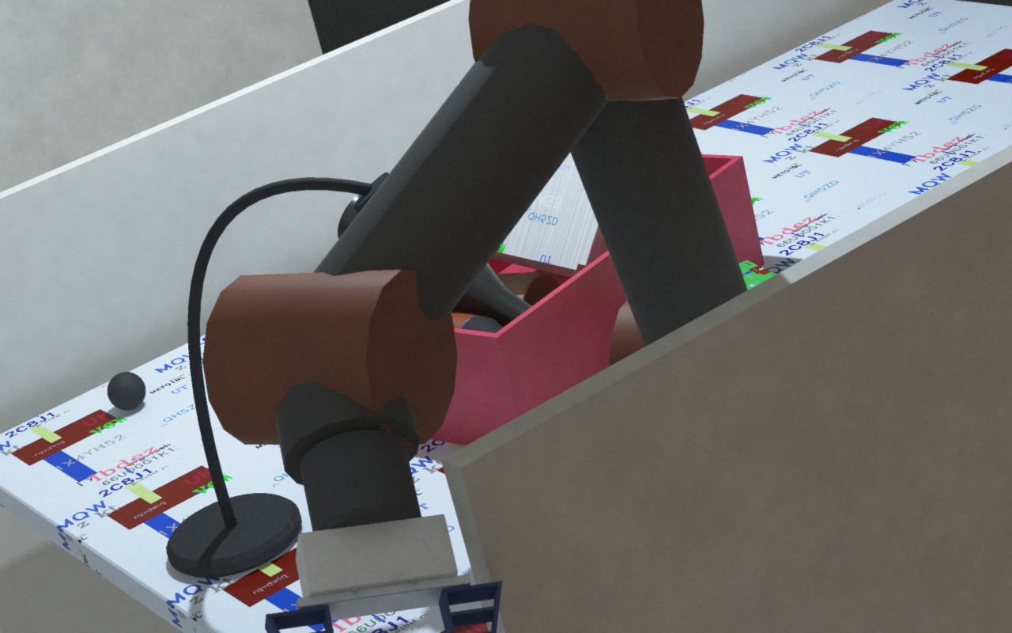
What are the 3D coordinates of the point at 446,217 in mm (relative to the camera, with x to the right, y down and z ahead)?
(-37, -60, 1301)

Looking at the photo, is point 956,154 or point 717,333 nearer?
point 717,333

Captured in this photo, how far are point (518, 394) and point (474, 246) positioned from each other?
588 millimetres

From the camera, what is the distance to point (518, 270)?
7.548ft

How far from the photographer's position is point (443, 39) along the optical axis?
8.204 ft

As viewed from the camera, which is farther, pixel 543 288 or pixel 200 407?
pixel 543 288

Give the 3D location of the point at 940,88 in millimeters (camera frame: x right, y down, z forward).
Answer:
(514, -270, 2514)

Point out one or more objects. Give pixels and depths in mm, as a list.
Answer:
- ball [126, 391]: 2186 mm

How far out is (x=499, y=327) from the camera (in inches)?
76.78

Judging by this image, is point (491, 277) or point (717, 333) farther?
point (491, 277)

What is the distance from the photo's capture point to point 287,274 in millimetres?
1315

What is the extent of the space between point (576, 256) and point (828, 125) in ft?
1.877

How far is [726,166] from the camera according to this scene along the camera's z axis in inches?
82.94

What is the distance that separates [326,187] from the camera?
68.08 inches

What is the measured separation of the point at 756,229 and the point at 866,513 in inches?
29.77

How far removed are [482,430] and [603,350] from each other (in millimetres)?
142

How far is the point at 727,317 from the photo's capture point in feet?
4.335

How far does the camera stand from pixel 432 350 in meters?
1.309
